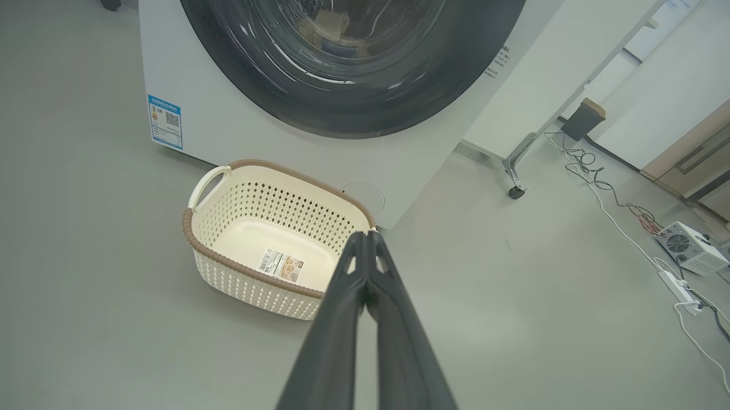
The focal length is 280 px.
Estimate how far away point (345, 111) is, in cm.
46.6
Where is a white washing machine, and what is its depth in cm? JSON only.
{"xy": [335, 89], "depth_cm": 45.9}
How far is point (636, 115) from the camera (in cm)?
284.0
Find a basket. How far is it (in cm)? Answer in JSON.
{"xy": [270, 226], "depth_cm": 58.6}
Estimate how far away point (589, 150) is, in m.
2.831
